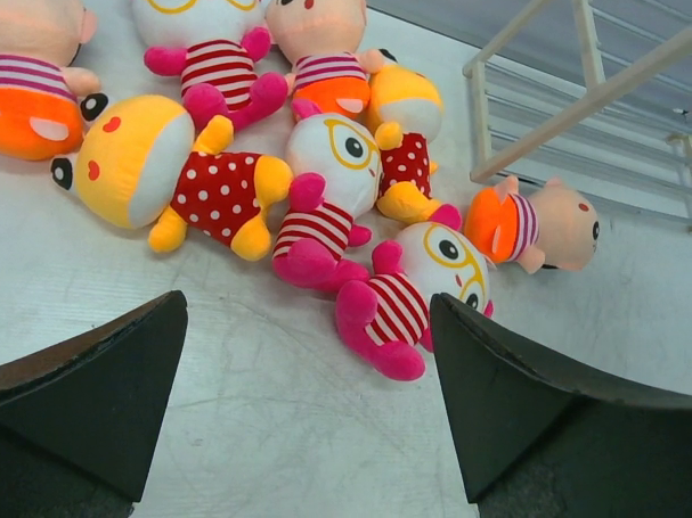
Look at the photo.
Is a left pan the correct fix for the shelved pink doll at <198, 22> being off-centre?
=> yes
After rotating the picture half a turn, is the shelved pink doll at <198, 22> on the right or left of the mid peach doll at <26, 25>?
=> left
Sweeping right in the camera image, does the gripper travel away from or toward the mid peach doll at <26, 25>?
=> away from
